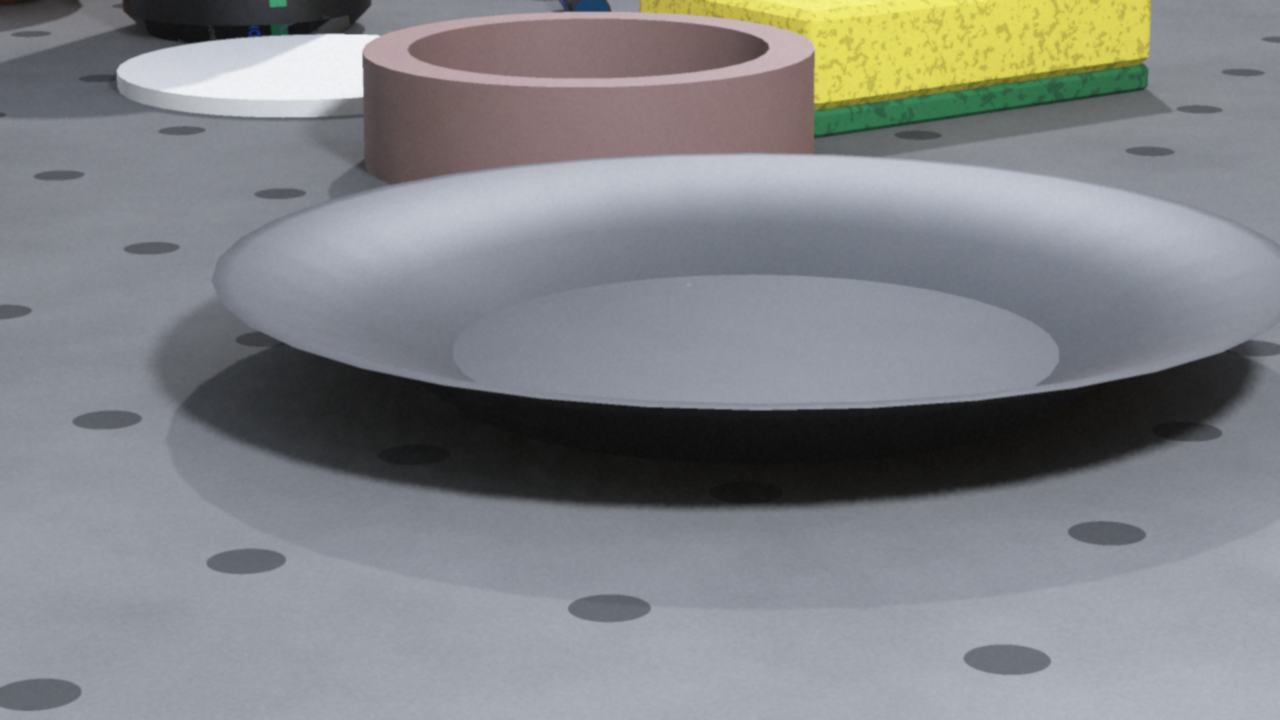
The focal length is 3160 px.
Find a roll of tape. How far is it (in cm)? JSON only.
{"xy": [581, 114], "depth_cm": 62.0}
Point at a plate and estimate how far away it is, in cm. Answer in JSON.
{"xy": [755, 298], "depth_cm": 53.6}
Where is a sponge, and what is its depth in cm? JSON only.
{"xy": [949, 53], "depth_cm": 70.7}
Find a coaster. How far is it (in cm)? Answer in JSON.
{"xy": [252, 76], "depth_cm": 74.6}
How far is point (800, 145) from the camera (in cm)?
65.1
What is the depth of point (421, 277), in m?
0.528
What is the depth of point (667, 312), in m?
0.527
